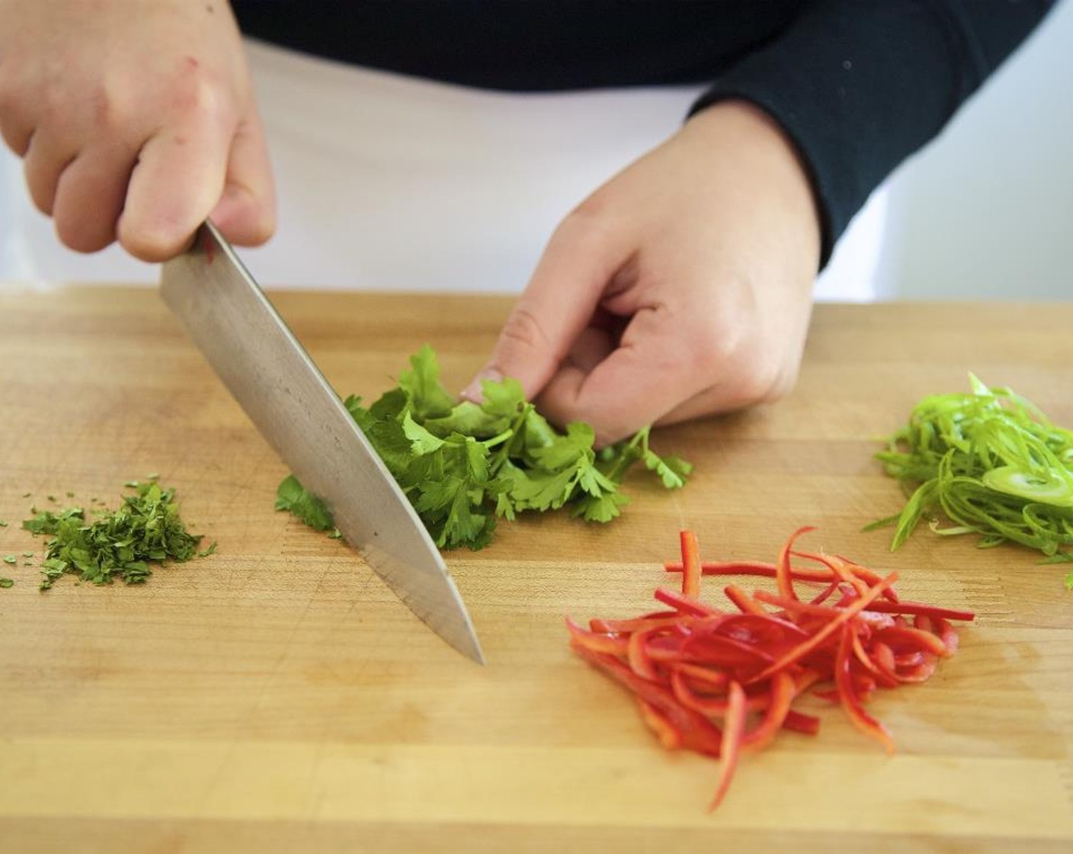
How far off is the chef's knife seen at <312, 428> from whoever took this picture?
(A) 0.144m
(B) 0.297m
(C) 0.609m
C

Is the camera closer to the spot at pixel <100, 101> than to the julienned red bell pepper seen at <767, 650>?
(A) Yes
(B) No
B

What depth would a depth sensor at the camera report for the spot at pixel <303, 650>?
(A) 0.321m
(B) 0.557m
B

Do you think the spot at pixel <194, 729> or the spot at pixel <563, 544> is closer to the camera?
(A) the spot at pixel <563, 544>
(B) the spot at pixel <194, 729>
B

